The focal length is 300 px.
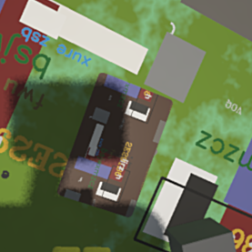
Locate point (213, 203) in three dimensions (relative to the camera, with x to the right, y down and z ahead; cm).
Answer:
(6.3, 5.6, 21.4)

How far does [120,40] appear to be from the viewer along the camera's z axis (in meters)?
0.205

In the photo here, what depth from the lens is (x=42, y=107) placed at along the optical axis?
0.196 m

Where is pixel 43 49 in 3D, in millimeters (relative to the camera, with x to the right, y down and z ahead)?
(-53, -48, 197)

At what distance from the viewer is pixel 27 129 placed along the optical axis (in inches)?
7.65

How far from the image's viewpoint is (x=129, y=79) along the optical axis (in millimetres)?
206

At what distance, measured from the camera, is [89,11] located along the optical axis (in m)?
0.203

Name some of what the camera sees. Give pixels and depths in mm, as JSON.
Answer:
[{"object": "card", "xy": [114, 145], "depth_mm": 202}]

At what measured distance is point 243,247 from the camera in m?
0.217

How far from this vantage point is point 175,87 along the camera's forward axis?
0.692ft

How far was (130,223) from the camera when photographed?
0.204 metres
